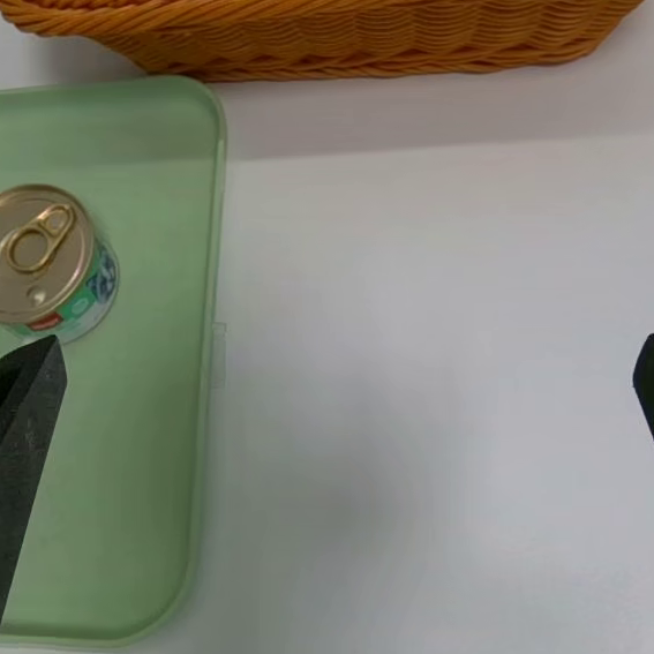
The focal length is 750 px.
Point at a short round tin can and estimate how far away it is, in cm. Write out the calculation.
Position in the image: (32, 256)
Edge pixels: (8, 328), (70, 195)
Span in pixels = sqrt((70 - 8)^2 + (328 - 195)^2) = 147 px
Real span ≈ 6.4 cm
Depth = focal length * real span / span in pixels = 750 * 6.4 / 147 = 32.7 cm
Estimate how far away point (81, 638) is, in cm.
30.1
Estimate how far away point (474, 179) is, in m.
0.338
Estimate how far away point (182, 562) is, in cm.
30.6
